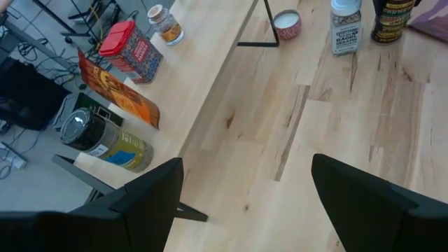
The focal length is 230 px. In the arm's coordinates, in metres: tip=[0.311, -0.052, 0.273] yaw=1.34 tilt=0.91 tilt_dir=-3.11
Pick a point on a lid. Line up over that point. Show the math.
Lid: pixel (114, 43)
Spot straight below the gripper: (292, 229)
Gap right in the picture ≈ -0.208 m
Gap up in the picture ≈ 0.240 m
Picture right, in the arm's axes = (cos(yaw), sin(yaw)) = (cos(1.34), sin(1.34)) = (0.229, 0.973)
Picture up, in the arm's axes = (-sin(yaw), cos(yaw)) = (-0.973, 0.229)
Move = gap right × picture right + gap up × picture up = -0.208 × (0.229, 0.973) + 0.240 × (-0.973, 0.229) = (-0.281, -0.147) m
Target = tip + move = (0.311, -0.052) + (-0.281, -0.147) = (0.030, -0.199) m
Length of the move = √((-0.281)² + (-0.147)²) = 0.317 m
Lined up before moving (within 0.02 m)? 0.317 ≥ 0.02, so no
